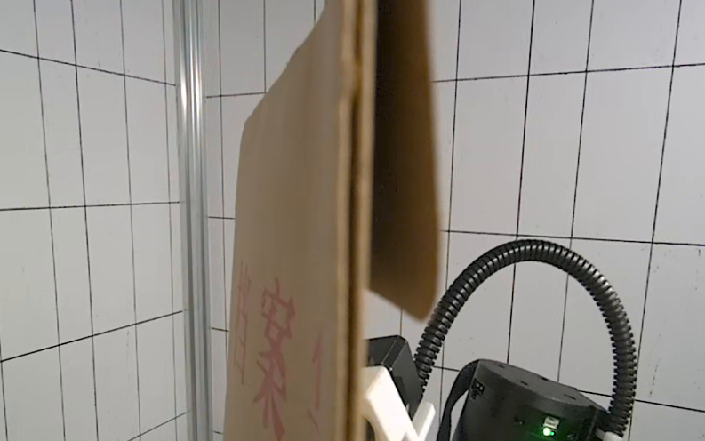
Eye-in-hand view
Quick one: the spot at pixel (160, 67) or the spot at pixel (18, 329), which is farther out from the camera? -> spot at pixel (160, 67)
So how far away from us is the spot at pixel (156, 237) in this picture? In metres, please. Leave out the unit. -> 0.862
Estimate the real-world distance between the spot at pixel (460, 32) and the spot at pixel (160, 67). In metres, please. Leave out the unit. -> 0.415
Is the separation between the spot at pixel (581, 36) and the camera under 1.1 meters? -> yes
Guess how far the spot at pixel (63, 292) is from the lens. In metres, please. Leave out the unit. -> 0.712
How long would a straight line from the spot at pixel (71, 36) to the spot at pixel (63, 292) be? In metres, please. Leave out the unit. -> 0.288
Quick one: depth of the spot at pixel (71, 36)? In metres, please. Leave out the unit. -> 0.726
